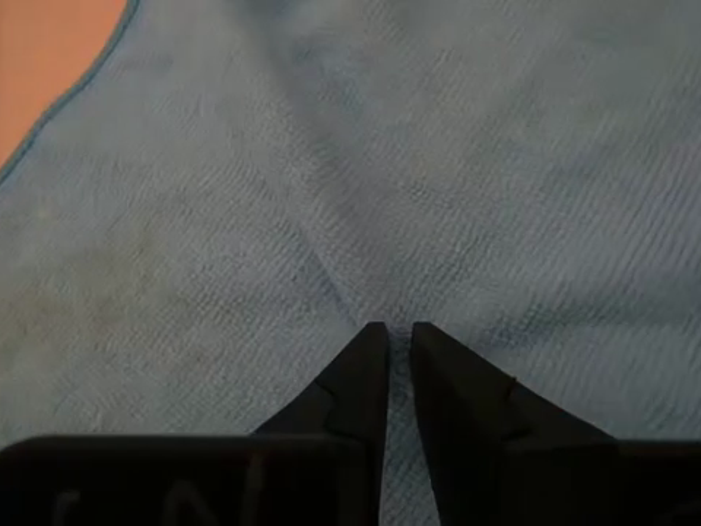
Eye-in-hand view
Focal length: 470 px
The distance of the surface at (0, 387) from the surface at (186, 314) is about 5.9 centimetres.
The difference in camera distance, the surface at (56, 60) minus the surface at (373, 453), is 9.9 centimetres.
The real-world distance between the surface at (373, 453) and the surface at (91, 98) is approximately 15.0 centimetres.
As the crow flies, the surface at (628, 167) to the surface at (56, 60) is 17.9 centimetres.
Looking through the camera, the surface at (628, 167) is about 11.4 centimetres away.
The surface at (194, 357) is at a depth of 12.5 centimetres.
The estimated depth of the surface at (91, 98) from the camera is 15.5 centimetres.
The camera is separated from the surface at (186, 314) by 12.9 centimetres.
